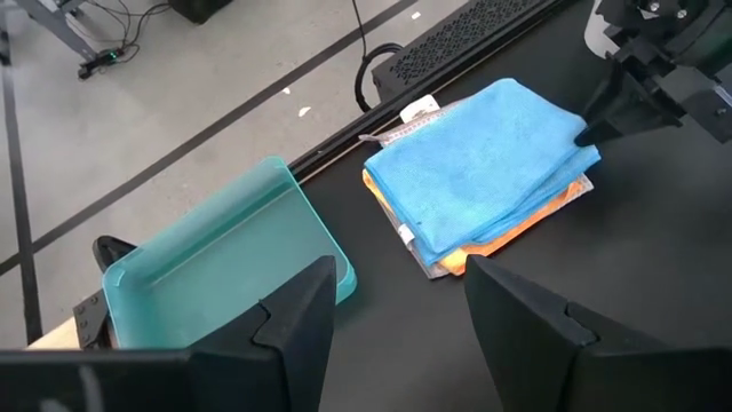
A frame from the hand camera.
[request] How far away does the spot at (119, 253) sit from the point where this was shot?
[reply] about 504 millimetres
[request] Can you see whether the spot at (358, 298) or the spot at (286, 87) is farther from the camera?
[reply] the spot at (286, 87)
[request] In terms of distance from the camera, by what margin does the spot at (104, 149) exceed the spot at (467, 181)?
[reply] about 1519 millimetres
